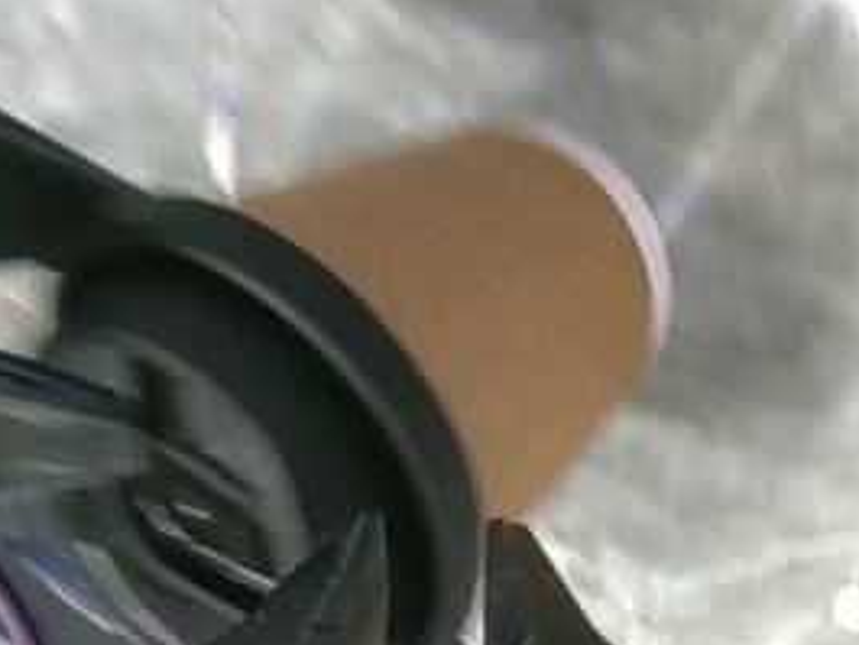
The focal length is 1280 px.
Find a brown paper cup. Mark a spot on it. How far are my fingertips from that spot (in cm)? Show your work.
Where the fingertips would meet: pixel (428, 554), depth ≈ 14.9 cm
Brown paper cup: pixel (504, 247), depth ≈ 21.0 cm
Forward = object depth - fingertip depth = 21.0 - 14.9 = 6.1 cm
Right of the fingertips ≈ 1.0 cm
Down from the fingertips ≈ -4.3 cm
Total distance = √(forward² + right² + down²) = √(6.1² + 1.0² + (-4.3)²) = 7.5 cm
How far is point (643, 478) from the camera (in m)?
0.278
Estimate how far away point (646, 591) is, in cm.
29.3
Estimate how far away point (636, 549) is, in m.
0.289
